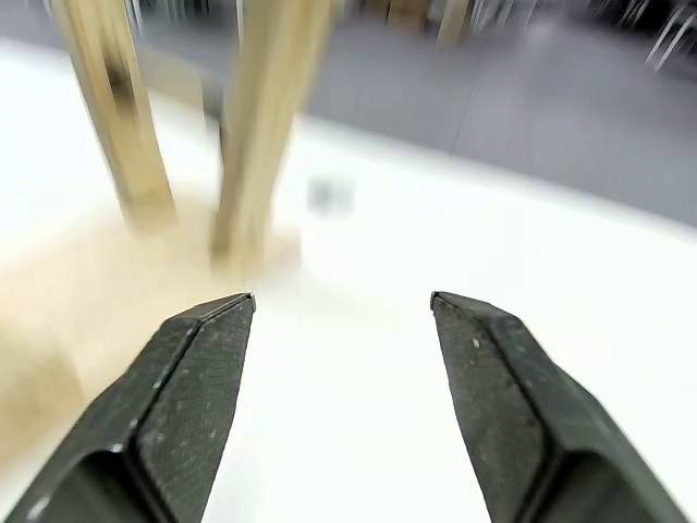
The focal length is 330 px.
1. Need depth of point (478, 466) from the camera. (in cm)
approx. 7.2 centimetres
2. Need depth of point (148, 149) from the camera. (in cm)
approx. 24.7 centimetres
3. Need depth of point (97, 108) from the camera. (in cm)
approx. 21.1 centimetres
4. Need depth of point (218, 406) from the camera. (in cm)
approx. 7.6 centimetres
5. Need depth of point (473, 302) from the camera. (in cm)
approx. 8.6 centimetres
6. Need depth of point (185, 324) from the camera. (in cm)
approx. 7.0 centimetres
